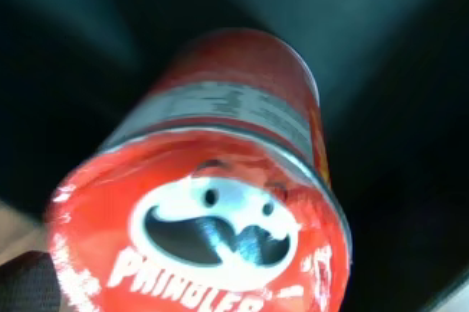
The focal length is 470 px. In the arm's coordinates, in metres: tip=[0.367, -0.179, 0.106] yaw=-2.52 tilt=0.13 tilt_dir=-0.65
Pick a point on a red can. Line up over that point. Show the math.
Red can: at (200, 233)
Spot straight below the gripper: (264, 252)
Offset right in the picture ≈ -0.014 m
Offset up in the picture ≈ 0.005 m
Picture right, in the arm's axes = (cos(yaw), sin(yaw)) = (cos(-2.52), sin(-2.52)) = (-0.813, -0.582)
Picture up, in the arm's axes = (-sin(yaw), cos(yaw)) = (0.582, -0.813)
Move = offset right · picture right + offset up · picture up = -0.014 · (-0.813, -0.582) + 0.005 · (0.582, -0.813) = (0.014, 0.004) m
Goal = tip + move = (0.367, -0.179) + (0.014, 0.004) = (0.381, -0.175) m
Distance to move = √(0.014² + 0.004²) = 0.015 m
Already lined up (within 0.02 m)? 0.015 < 0.02, so yes
